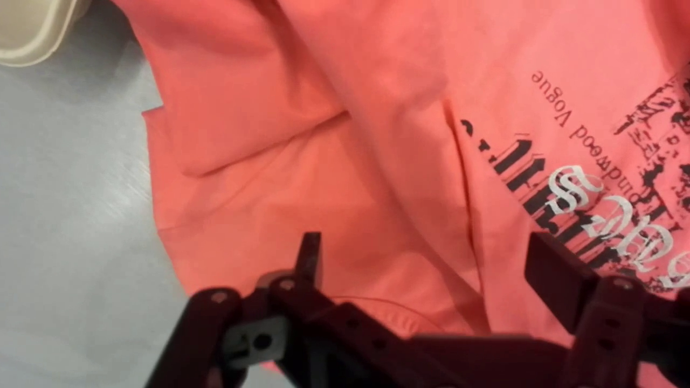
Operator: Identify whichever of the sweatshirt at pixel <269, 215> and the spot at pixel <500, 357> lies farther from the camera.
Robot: the sweatshirt at pixel <269, 215>
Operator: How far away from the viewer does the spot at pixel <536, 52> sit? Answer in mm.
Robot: 191 millimetres
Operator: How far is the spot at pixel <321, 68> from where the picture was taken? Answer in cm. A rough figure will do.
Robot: 19 centimetres
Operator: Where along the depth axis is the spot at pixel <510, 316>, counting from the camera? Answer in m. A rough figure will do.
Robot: 0.23 metres
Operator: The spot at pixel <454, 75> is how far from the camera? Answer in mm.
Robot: 188 millimetres
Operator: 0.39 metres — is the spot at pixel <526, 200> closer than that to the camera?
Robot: yep
